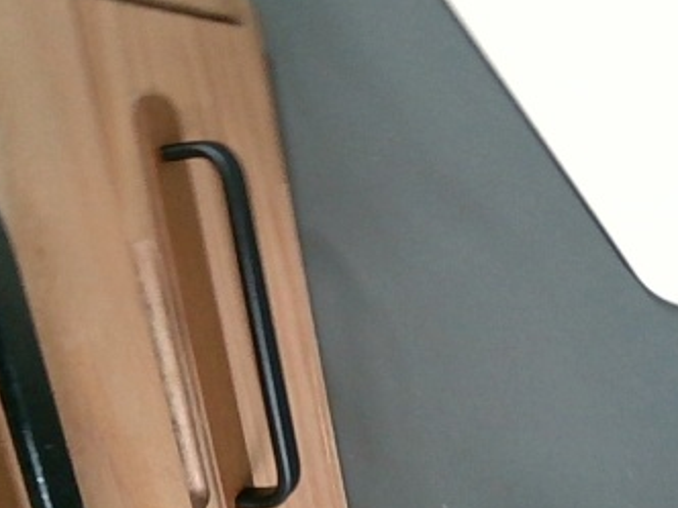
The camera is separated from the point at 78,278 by two hundred eighty-three millimetres.
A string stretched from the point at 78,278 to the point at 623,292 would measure two hundred eighty millimetres.
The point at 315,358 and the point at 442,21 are two hundred five millimetres apart.
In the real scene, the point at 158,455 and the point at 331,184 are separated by two hundred eight millimetres, point to point.
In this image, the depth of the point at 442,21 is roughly four hundred twenty-seven millimetres.
